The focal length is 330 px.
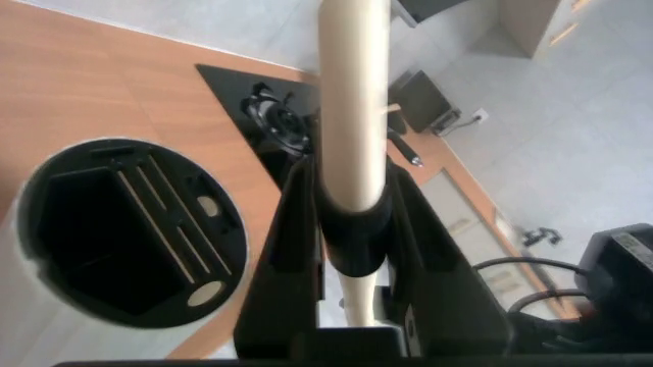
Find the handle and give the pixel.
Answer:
(351,92)

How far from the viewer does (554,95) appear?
1543 millimetres

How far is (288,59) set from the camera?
1.008m

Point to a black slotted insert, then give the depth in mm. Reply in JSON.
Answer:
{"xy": [134, 234], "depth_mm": 201}

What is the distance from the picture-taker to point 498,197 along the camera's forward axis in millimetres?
1670

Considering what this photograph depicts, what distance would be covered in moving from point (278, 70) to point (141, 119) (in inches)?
21.73

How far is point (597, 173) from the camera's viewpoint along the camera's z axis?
1.499 m

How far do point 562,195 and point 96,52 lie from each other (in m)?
1.853

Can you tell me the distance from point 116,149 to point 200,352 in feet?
0.897

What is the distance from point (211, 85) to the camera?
0.680 m

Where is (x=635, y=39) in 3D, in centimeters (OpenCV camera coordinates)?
(129.4, -62.0, 136.2)

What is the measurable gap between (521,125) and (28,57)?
181.8cm

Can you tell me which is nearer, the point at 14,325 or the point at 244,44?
the point at 14,325

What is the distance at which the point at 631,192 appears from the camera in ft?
4.736

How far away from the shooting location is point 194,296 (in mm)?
194

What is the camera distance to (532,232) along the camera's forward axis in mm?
1639

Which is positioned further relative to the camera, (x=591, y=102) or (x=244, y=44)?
(x=591, y=102)

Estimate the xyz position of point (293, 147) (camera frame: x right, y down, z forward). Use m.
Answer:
(-0.076, -0.094, 0.777)

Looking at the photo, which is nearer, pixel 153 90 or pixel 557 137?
pixel 153 90
